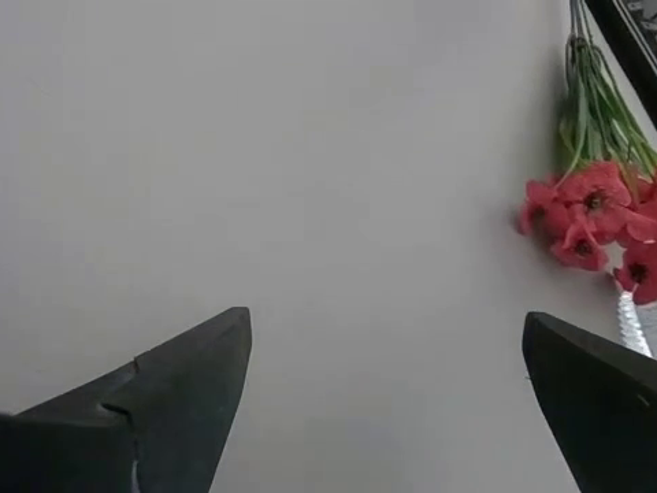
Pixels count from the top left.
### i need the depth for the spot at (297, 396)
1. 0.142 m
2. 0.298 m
1

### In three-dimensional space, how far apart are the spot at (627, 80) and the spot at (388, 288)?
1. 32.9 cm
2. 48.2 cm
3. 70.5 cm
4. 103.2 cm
1

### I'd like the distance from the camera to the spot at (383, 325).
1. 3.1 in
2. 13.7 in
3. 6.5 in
3

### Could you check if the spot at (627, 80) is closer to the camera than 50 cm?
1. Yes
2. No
1

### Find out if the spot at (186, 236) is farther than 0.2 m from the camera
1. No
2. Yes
1

